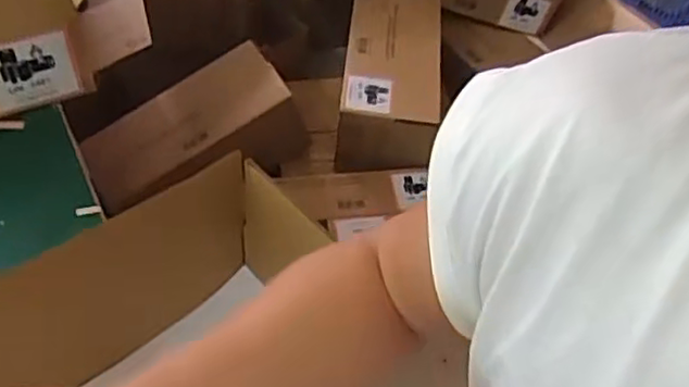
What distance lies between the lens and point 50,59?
3.019 feet

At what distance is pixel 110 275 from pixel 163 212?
3.08 inches

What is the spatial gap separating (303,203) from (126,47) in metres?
0.662

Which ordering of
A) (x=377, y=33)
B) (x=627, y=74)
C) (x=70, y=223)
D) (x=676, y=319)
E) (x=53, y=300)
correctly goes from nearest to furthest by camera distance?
(x=676, y=319), (x=627, y=74), (x=53, y=300), (x=70, y=223), (x=377, y=33)

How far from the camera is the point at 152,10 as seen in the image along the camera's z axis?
68.01 inches

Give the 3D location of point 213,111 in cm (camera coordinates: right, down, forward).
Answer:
(-30.0, -18.7, 163.4)

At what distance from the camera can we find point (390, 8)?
1857mm

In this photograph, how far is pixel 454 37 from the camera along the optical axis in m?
1.915

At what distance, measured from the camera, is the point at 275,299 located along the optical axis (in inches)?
16.87

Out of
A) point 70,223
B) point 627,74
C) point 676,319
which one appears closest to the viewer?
point 676,319

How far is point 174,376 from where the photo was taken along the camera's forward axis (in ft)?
1.242

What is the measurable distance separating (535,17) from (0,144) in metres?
1.440

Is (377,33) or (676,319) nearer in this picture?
(676,319)

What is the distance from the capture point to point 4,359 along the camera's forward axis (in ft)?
1.964

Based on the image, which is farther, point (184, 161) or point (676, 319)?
point (184, 161)

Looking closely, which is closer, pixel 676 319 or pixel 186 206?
pixel 676 319

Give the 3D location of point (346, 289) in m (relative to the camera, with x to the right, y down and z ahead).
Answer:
(0.001, 0.060, 0.441)

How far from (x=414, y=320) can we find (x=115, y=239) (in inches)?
11.60

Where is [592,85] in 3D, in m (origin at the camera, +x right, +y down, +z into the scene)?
(0.091, -0.039, 0.264)

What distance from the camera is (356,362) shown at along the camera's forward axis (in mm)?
424

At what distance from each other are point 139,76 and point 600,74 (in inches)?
67.53

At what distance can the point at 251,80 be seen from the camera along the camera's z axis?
163.3 cm

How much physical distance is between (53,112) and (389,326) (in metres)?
0.708
